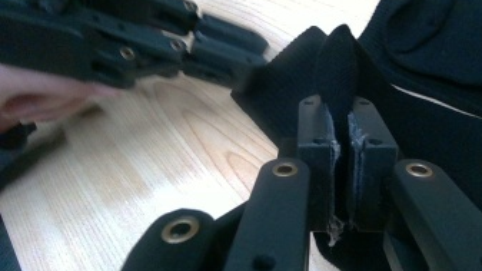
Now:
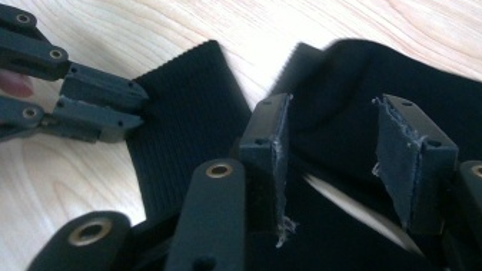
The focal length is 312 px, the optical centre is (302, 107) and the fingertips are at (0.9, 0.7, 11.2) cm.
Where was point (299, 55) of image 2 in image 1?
out of view
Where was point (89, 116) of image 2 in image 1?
[223, 52]
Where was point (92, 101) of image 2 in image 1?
[223, 41]
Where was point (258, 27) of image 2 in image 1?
out of view
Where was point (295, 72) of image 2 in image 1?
[387, 9]
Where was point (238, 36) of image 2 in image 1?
out of view
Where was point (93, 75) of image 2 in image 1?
[218, 23]
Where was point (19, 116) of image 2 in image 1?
[168, 47]
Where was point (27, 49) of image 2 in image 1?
[167, 0]
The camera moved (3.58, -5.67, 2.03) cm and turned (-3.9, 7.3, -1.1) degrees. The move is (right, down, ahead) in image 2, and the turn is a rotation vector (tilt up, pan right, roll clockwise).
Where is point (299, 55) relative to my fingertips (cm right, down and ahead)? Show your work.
Match in image 1: out of view, so can't triangulate
Depth by eye ≈ 19.8 cm
Right of the camera = (x − centre x) × depth ÷ focal length = (299 − 302) × 19.8 ÷ 312 = -0.2 cm
Down from the camera = (y − centre y) × depth ÷ focal length = (55 − 107) × 19.8 ÷ 312 = -3.3 cm
From the fingertips = (right, down, depth) − fingertips = (-0.2, -3.3, 19.8) − (0.9, 0.7, 11.2) = (-1.1, -4.0, 8.6) cm
Between the fingers? no
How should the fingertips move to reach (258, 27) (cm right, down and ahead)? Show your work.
Match in image 1: out of view, so can't triangulate
Depth by eye ≈ 21.5 cm
Right of the camera = (x − centre x) × depth ÷ focal length = (258 − 302) × 21.5 ÷ 312 = -3.0 cm
Down from the camera = (y − centre y) × depth ÷ focal length = (27 − 107) × 21.5 ÷ 312 = -5.5 cm
From the fingertips = (right, down, depth) − fingertips = (-3.0, -5.5, 21.5) − (0.9, 0.7, 11.2) = (-3.9, -6.2, 10.3) cm
Between the fingers? no
